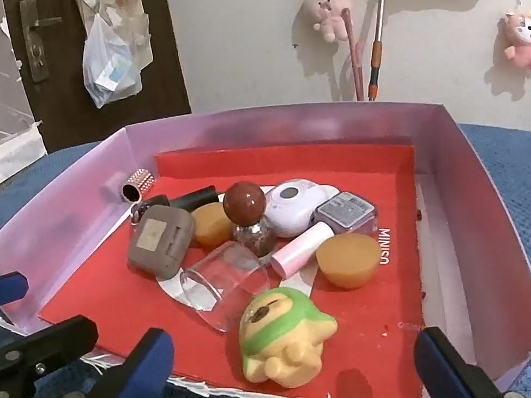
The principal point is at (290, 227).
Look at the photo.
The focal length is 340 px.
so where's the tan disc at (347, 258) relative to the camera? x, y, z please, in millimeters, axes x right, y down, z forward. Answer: [31, 11, 188]
